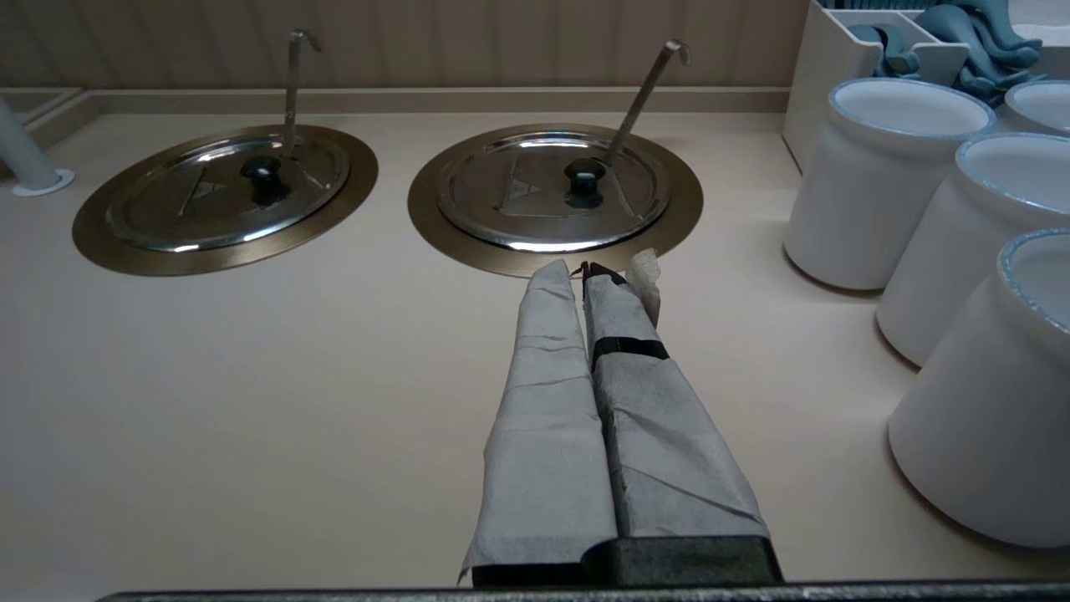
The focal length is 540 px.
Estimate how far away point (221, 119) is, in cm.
69.8
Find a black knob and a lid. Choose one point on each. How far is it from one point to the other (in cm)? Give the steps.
Black knob: at (262, 176), depth ≈ 55.3 cm
Lid: at (518, 201), depth ≈ 53.4 cm
Offset in the image plane ≈ 26.8 cm
Depth offset = 55.3 − 53.4 = 1.9 cm
Total distance = √(offset in the image plane² + depth offset²) = √(26.8² + 1.9²) = 26.9 cm
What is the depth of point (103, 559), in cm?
28.5
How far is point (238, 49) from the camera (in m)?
0.69
